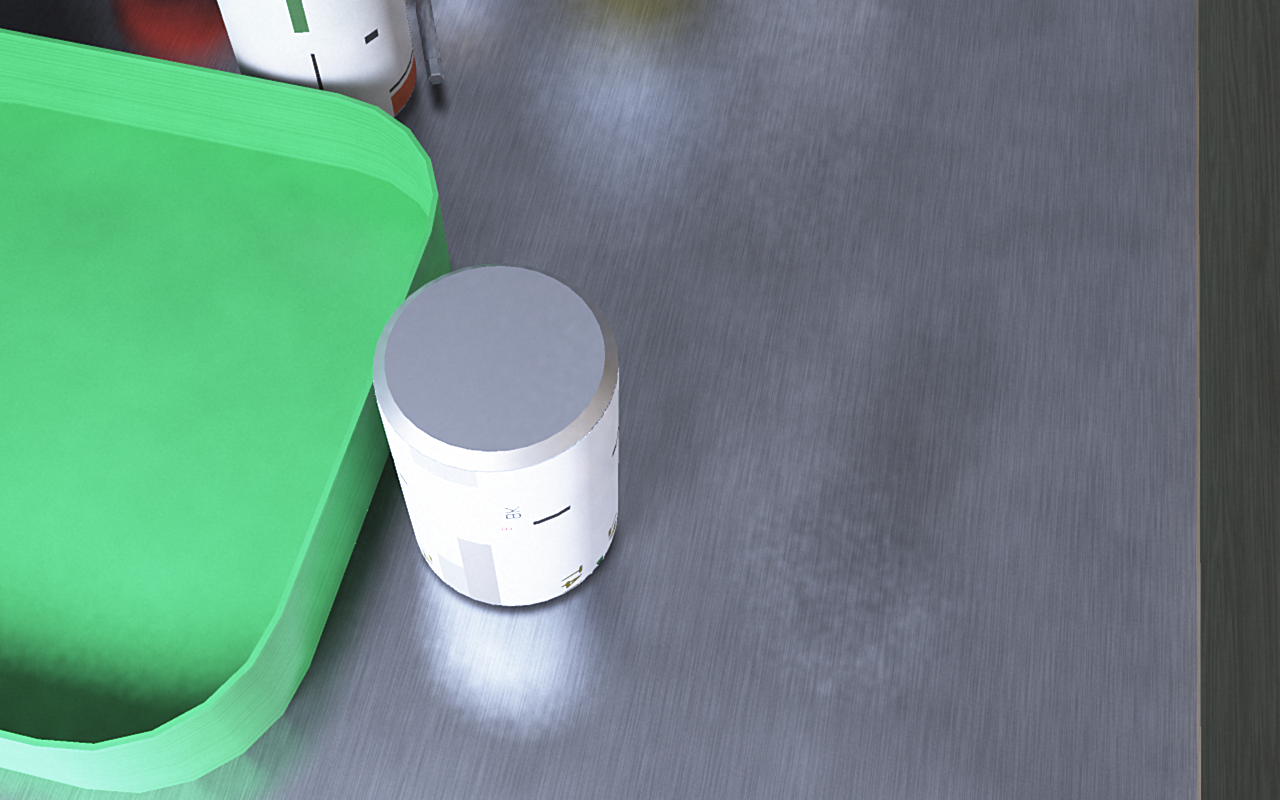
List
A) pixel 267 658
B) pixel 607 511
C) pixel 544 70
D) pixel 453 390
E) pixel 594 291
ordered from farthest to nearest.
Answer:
pixel 544 70
pixel 594 291
pixel 607 511
pixel 267 658
pixel 453 390

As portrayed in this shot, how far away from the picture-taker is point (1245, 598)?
1.026 metres

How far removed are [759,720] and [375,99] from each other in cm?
30.2

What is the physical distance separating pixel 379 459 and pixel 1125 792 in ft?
0.932

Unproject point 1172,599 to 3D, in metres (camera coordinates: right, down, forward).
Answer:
(0.191, 0.071, 0.500)

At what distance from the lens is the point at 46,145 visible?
0.594m

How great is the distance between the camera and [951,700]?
479 mm

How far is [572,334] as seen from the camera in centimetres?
42.2

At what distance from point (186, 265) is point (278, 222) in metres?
0.041

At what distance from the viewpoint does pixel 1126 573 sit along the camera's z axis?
0.505m

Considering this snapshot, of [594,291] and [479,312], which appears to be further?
[594,291]

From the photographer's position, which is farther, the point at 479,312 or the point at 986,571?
the point at 986,571

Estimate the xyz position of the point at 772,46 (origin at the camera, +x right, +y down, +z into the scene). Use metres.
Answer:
(0.060, -0.161, 0.634)

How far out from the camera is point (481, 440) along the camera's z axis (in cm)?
40.3

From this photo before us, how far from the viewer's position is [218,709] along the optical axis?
0.432 meters

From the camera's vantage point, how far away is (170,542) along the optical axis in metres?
0.501

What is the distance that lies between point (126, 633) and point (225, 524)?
0.050 metres

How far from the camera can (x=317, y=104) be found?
1.831 feet

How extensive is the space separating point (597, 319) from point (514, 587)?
0.106 meters

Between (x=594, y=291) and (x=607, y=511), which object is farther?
(x=594, y=291)

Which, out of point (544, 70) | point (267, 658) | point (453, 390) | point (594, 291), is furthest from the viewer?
point (544, 70)

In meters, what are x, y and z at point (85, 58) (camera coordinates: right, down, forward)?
(-0.226, -0.139, 0.568)

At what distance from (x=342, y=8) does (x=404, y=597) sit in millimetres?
227
